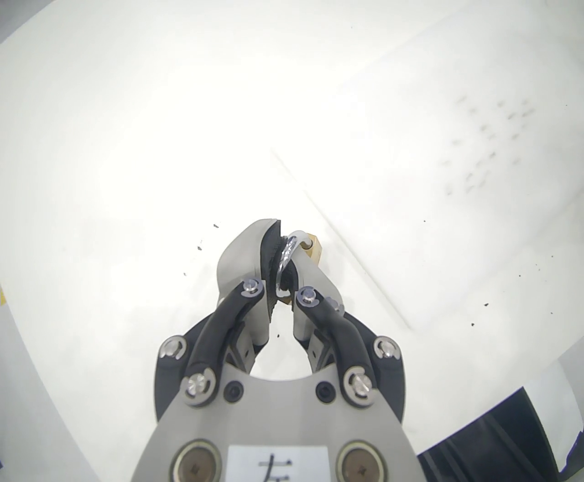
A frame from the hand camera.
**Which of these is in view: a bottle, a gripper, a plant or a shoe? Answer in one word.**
Gripper

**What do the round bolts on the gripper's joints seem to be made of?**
Shiny metal

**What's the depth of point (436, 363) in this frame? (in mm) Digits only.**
175

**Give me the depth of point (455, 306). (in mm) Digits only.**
174

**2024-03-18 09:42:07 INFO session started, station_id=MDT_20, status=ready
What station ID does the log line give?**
MDT_20

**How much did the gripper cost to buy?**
The photo doesn't show what it cost, so I can't tell.

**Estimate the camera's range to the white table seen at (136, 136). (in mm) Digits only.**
194

